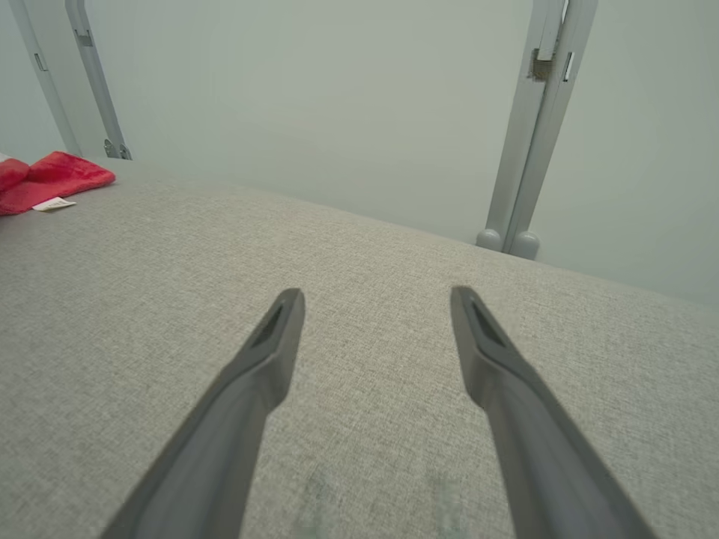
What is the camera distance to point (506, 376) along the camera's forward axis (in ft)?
0.248

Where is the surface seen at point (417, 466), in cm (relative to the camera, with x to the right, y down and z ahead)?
(2.4, 8.1, 15.0)

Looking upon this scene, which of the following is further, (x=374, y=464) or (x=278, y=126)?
(x=278, y=126)

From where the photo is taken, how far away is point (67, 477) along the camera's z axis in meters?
0.143

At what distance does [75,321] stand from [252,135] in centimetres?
59.9

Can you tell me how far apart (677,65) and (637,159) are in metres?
0.112

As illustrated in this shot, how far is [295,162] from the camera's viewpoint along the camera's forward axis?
71.8 centimetres

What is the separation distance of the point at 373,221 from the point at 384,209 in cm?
31.8

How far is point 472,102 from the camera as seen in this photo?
0.519m

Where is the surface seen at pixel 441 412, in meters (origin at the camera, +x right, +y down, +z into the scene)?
(0.038, 0.067, 0.171)

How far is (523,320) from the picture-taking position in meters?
0.231

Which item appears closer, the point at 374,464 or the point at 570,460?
the point at 570,460

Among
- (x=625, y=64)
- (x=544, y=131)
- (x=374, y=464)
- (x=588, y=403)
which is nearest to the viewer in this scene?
(x=374, y=464)

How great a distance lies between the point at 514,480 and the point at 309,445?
0.108 metres

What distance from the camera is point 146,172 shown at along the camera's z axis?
0.442 m

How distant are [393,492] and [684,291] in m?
0.599

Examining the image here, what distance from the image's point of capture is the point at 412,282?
0.851ft

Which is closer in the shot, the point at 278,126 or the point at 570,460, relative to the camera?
the point at 570,460

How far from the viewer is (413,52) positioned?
1.715 feet

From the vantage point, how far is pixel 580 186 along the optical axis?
0.519 meters

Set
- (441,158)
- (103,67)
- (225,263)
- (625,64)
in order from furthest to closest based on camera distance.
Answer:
(103,67), (441,158), (625,64), (225,263)

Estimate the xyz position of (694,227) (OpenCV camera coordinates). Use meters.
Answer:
(0.449, -0.057, 0.475)

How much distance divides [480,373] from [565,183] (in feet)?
1.778
